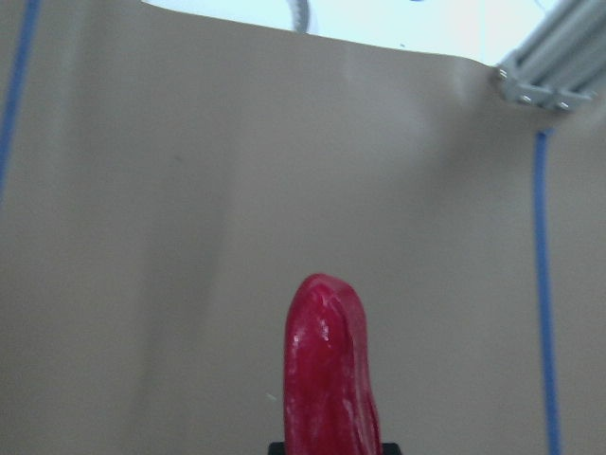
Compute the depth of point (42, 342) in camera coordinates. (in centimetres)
around 29.7 centimetres
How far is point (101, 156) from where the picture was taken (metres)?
around 0.330 metres
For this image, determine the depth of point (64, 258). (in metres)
around 0.313 metres
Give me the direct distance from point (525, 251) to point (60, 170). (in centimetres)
around 35.2 centimetres
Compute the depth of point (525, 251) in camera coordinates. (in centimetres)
around 32.7 centimetres
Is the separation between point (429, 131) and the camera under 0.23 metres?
no
